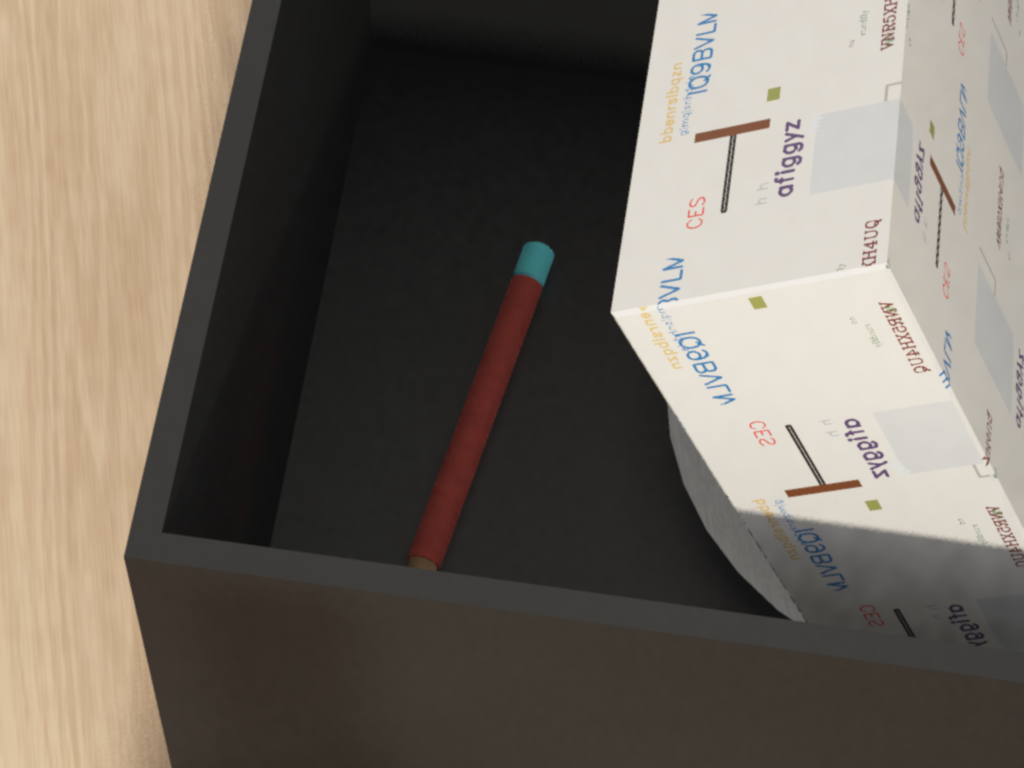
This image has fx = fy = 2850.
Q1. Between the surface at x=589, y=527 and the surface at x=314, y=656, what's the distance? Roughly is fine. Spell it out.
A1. seventeen centimetres

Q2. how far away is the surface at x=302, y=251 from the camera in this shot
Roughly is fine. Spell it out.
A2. seventy-seven centimetres

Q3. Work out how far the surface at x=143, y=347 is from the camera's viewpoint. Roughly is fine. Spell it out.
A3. eighty-two centimetres

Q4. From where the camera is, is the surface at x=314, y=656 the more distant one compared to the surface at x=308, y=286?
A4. no

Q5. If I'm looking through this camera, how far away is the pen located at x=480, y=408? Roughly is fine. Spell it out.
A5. seventy-nine centimetres

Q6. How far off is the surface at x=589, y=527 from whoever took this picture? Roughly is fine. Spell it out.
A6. seventy-nine centimetres

